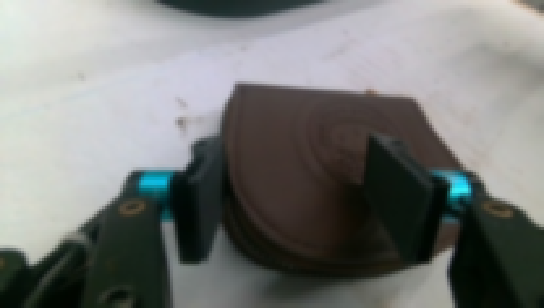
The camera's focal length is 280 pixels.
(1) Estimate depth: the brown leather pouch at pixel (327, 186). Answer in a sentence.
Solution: The distance between the lens and the brown leather pouch at pixel (327, 186) is 3.7 in.
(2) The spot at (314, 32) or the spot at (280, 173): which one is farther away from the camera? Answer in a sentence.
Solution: For the spot at (314, 32) versus the spot at (280, 173), the deeper object is the spot at (314, 32).
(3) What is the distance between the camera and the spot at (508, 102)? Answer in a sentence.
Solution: The z-distance from the camera to the spot at (508, 102) is 8.8 in.
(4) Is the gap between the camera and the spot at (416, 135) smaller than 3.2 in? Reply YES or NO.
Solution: NO
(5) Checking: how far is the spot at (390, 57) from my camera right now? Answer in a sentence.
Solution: From the viewpoint of this photo, the spot at (390, 57) is 8.7 in away.
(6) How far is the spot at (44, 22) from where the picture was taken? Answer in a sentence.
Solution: The camera sees the spot at (44, 22) at a depth of 6.2 in.
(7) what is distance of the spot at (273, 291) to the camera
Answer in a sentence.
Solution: The distance between the camera and the spot at (273, 291) comes out to 4.1 in.
